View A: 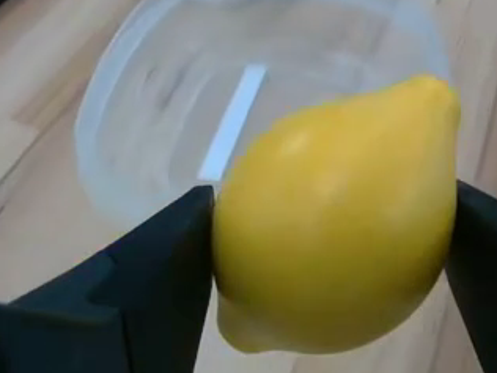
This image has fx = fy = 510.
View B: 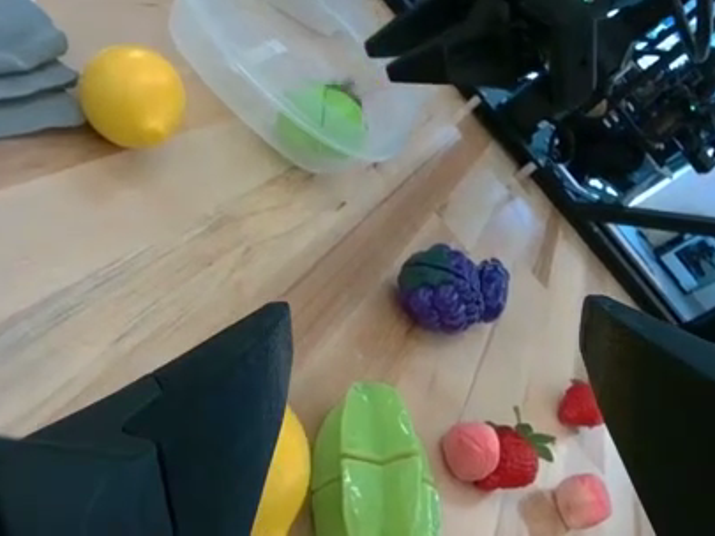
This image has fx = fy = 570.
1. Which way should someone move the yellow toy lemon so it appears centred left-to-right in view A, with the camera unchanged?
left
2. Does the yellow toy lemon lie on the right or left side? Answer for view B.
left
